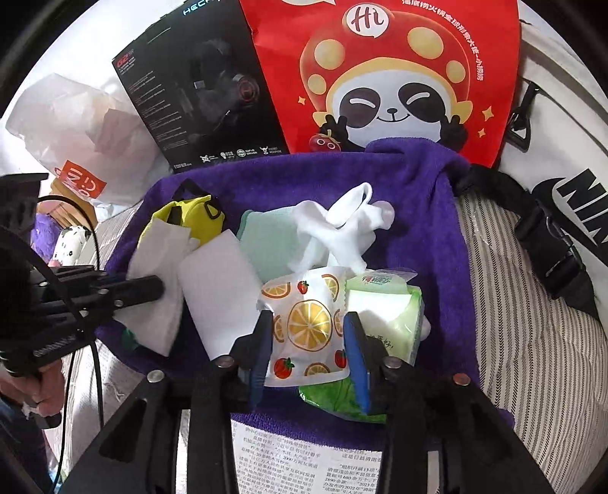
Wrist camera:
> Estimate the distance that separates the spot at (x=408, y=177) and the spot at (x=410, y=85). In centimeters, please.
Roughly 8.0 cm.
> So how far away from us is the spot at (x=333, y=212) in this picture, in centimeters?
14.8 cm.
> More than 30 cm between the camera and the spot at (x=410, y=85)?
Nope.
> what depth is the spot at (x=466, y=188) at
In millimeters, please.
I'd say 177 mm.
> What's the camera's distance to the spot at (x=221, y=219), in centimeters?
20.7 cm or so.
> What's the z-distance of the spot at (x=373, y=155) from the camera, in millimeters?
I'd say 180 mm.
